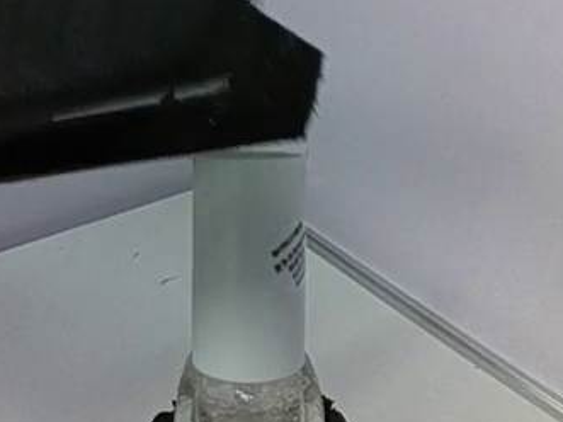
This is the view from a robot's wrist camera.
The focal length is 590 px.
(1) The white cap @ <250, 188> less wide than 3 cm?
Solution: yes
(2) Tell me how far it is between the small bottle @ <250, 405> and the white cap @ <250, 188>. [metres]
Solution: Roughly 0.03 m in a straight line.
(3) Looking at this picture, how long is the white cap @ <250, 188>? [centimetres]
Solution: around 3 cm
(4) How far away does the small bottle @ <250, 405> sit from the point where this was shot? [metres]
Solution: Its depth is about 0.07 m.
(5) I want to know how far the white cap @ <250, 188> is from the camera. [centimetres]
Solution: Around 8 cm.
